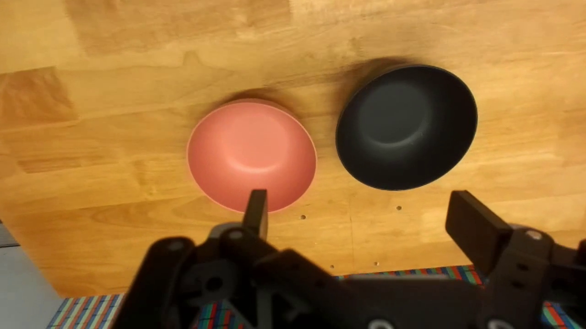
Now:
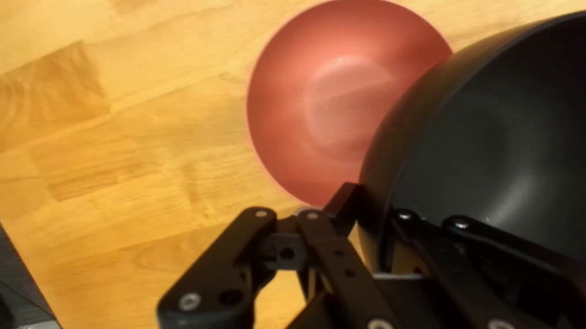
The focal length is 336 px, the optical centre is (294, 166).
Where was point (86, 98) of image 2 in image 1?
[56, 106]
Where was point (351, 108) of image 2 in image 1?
[255, 144]
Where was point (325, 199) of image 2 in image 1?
[233, 200]
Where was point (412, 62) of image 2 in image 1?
[293, 129]
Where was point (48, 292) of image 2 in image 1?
[16, 233]
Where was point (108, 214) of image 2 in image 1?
[72, 185]
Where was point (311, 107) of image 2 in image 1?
[230, 139]
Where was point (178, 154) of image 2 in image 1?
[131, 153]
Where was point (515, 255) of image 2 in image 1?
on the gripper
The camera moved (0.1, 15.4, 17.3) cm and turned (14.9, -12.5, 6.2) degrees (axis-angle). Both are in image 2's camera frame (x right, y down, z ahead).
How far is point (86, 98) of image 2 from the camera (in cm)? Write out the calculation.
Match in image 1: (56, 106)
Lens distortion: small
With the camera's turn undone = (56, 106) rotated by (-14.9, 12.5, -6.2) degrees = (153, 215)
Disparity in y = 215 - 98 = 117 px
Pixels from centre = 215 - 166 = 49 px
Depth = (focal length · move down - pixels from centre · move ahead) / disparity = (336 · 15.4 - 49 · 17.3) / 117 = (5174.4 - 847.7) / 117 = 4326.7 / 117 = 37.0 cm
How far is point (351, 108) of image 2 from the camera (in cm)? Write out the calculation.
Match in image 1: (255, 144)
Lens distortion: small
With the camera's turn undone = (255, 144) rotated by (-14.9, 12.5, -6.2) degrees = (331, 233)
Disparity in y = 233 - 108 = 125 px
Pixels from centre = 233 - 166 = 67 px
Depth = (focal length · move down - pixels from centre · move ahead) / disparity = (336 · 15.4 - 67 · 17.3) / 125 = (5174.4 - 1159.1) / 125 = 4015.3 / 125 = 32.1 cm
